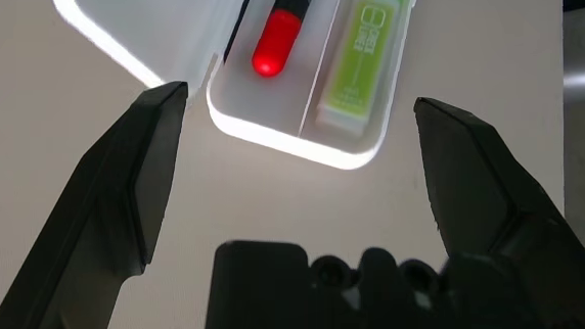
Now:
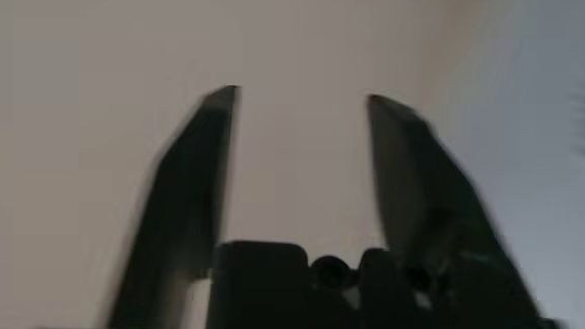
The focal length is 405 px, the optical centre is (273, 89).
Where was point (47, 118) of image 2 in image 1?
out of view
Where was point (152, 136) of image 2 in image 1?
[15, 50]
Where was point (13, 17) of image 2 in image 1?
out of view
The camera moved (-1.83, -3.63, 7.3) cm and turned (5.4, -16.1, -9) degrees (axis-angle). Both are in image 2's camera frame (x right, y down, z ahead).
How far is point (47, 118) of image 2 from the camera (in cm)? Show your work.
Same point in image 1: out of view, so can't triangulate
Depth by eye ≈ 19.3 cm
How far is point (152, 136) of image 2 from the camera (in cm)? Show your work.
Same point in image 1: (15, 50)
Lens distortion: small
Corrected for the turn = (15, 50) rotated by (-5.4, 16.1, 9) degrees = (160, 64)
Shift in y = 64 − 136 = -72 px
Pixels from centre = 64 − 89 = -25 px
Depth = (focal length × move down − pixels from centre × move ahead) / shift = (405 × (-3.63) − (-25) × 7.3) / (-72) = (-1470.15 − (-182.5)) / (-72) = -1287.65 / (-72) = 17.9 cm
